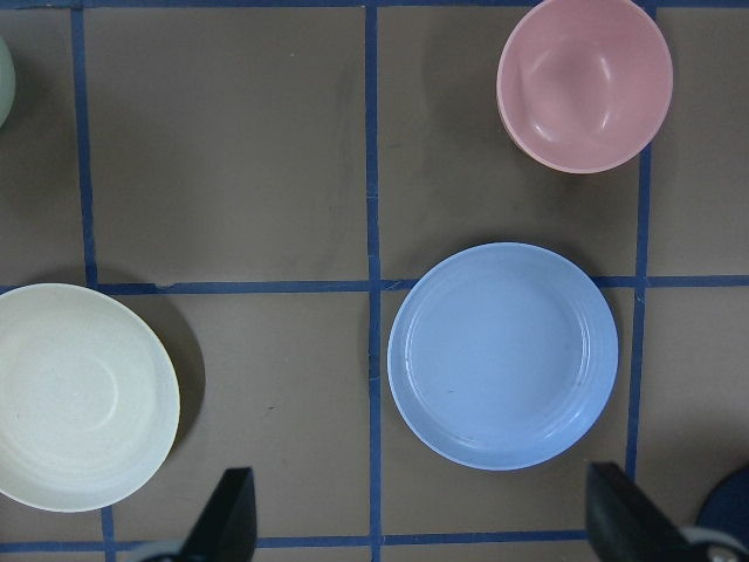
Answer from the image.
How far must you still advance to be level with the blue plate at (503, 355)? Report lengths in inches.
13
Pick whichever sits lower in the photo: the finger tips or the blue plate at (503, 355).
the finger tips
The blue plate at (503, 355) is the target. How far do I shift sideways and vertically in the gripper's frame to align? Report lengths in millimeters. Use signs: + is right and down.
+102, +41
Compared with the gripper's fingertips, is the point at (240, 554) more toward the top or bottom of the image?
bottom
